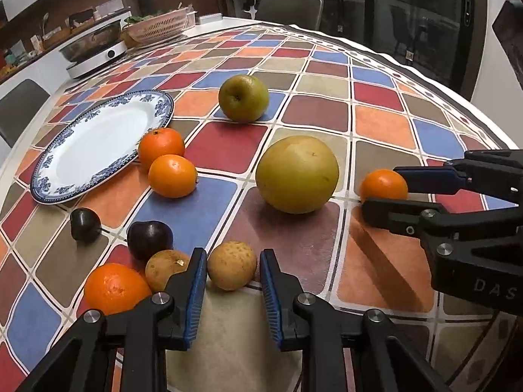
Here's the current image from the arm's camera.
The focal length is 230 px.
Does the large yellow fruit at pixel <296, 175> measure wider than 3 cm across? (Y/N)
Y.
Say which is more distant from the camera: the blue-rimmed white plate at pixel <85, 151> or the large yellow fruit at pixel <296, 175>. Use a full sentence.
Of the blue-rimmed white plate at pixel <85, 151> and the large yellow fruit at pixel <296, 175>, the more remote from the camera is the blue-rimmed white plate.
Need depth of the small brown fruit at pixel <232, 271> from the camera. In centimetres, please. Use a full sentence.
In camera coordinates, the small brown fruit at pixel <232, 271> has a depth of 10.9 cm.
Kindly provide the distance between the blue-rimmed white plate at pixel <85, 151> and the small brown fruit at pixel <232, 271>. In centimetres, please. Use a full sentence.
The actual distance between the blue-rimmed white plate at pixel <85, 151> and the small brown fruit at pixel <232, 271> is close to 24.9 cm.
